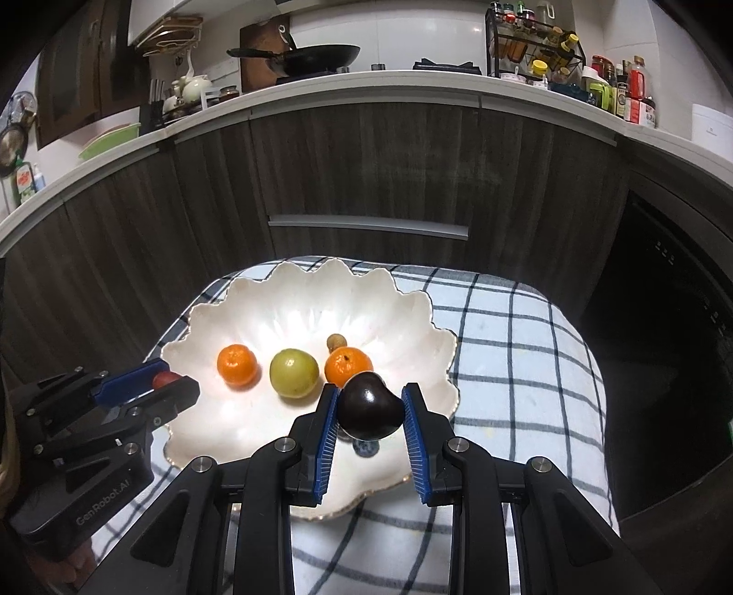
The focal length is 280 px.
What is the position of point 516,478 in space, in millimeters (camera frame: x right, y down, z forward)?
(41, 46, 62)

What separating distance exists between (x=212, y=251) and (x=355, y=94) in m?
0.763

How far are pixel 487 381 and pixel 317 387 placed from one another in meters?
0.176

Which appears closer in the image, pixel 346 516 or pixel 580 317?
pixel 346 516

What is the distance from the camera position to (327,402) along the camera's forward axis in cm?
10.1

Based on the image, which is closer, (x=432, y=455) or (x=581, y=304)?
(x=432, y=455)

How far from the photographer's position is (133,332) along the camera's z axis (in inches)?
26.98

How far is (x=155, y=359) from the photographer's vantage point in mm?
144

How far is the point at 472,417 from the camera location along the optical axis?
0.245 meters

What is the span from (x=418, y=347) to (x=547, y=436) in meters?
0.159

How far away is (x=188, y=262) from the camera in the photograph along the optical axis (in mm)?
904

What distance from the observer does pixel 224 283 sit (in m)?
0.424

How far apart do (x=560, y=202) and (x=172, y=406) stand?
2.523ft

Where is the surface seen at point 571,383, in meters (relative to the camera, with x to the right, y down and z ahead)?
(0.223, 0.076, 0.250)

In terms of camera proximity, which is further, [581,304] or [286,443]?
[581,304]

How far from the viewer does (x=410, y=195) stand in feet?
2.110

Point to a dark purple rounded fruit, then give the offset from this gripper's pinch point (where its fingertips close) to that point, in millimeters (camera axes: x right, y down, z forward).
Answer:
(370,408), offset (-1, -2, -26)

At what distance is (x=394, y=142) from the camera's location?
56.1 cm
